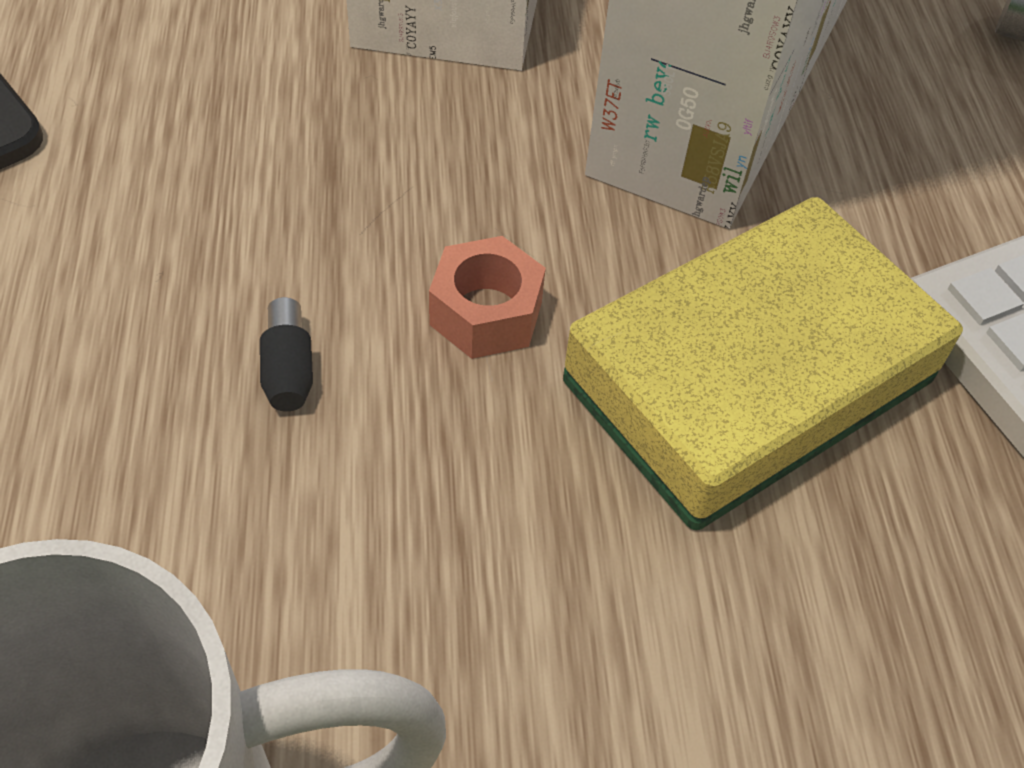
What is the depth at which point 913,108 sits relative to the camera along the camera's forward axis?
433 millimetres

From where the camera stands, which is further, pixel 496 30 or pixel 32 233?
pixel 496 30

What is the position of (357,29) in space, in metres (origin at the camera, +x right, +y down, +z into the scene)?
(-0.057, -0.132, 0.430)

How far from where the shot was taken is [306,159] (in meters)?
0.40

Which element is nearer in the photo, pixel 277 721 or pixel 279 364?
pixel 277 721

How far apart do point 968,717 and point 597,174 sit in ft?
0.68

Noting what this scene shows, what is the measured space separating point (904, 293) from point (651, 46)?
106 millimetres

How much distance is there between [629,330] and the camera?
1.083ft

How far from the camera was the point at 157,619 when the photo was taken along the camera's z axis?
220 mm

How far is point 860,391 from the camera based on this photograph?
323 millimetres

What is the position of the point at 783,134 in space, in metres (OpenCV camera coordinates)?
(0.099, -0.091, 0.421)

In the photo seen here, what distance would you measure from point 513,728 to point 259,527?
0.09 m

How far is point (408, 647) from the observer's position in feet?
0.99

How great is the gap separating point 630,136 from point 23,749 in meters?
0.25

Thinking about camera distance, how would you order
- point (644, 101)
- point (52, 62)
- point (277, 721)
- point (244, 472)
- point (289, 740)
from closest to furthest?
point (277, 721) < point (289, 740) < point (244, 472) < point (644, 101) < point (52, 62)

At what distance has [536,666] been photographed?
300mm

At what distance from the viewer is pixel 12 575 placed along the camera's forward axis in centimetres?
20.7

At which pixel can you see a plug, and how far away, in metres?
(285, 356), 0.334 metres
